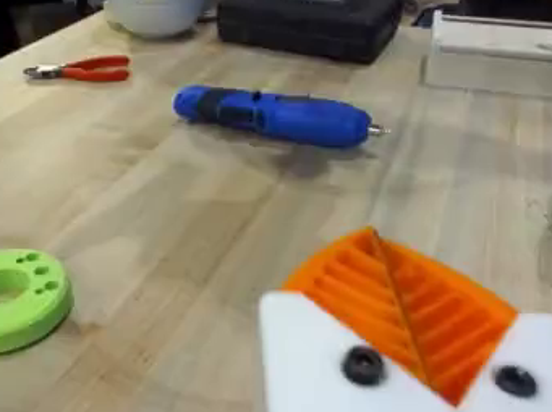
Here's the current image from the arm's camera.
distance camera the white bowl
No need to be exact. 821 millimetres
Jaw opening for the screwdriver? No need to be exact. 42 millimetres
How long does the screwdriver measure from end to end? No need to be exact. 227 millimetres
